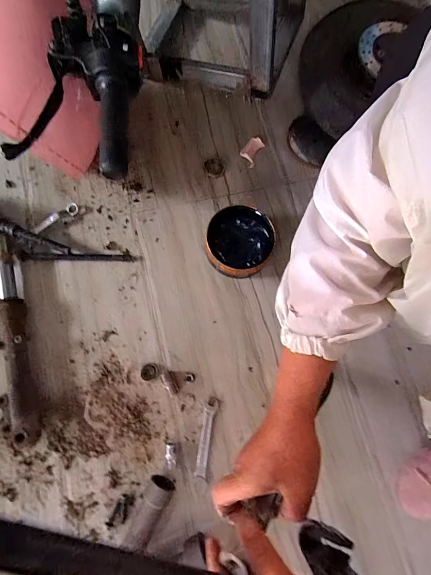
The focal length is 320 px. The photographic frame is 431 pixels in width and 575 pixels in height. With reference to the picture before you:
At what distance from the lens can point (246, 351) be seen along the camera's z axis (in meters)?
0.57

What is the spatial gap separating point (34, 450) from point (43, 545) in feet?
1.27

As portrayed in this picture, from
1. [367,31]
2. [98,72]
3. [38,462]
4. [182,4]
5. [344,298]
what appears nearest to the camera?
[344,298]

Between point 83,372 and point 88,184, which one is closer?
point 83,372

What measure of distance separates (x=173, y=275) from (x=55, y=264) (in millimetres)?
214

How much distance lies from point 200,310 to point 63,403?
0.908 feet

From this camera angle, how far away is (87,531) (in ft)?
1.60

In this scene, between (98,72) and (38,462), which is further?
(38,462)

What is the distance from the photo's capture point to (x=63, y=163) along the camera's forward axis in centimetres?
47.8

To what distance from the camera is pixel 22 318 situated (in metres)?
0.54

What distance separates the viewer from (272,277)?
23.71 inches

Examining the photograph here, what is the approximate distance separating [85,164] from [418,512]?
2.545 feet

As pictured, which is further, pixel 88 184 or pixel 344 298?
pixel 88 184

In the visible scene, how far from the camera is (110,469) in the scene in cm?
51.5

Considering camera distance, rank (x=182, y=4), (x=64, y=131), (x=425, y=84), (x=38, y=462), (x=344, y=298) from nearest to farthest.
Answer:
(x=425, y=84), (x=344, y=298), (x=64, y=131), (x=38, y=462), (x=182, y=4)

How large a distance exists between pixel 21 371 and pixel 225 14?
853mm

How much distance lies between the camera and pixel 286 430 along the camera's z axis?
29.8cm

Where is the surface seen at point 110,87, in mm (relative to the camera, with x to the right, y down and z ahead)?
(-126, -240, 380)

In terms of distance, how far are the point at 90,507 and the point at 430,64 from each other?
2.161ft

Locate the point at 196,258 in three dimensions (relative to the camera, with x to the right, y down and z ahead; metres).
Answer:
(-0.037, -0.057, 0.619)

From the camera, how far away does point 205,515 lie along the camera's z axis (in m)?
0.50

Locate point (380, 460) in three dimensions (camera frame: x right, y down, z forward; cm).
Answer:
(29.2, 30.5, 55.6)

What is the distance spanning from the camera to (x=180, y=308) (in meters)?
0.58
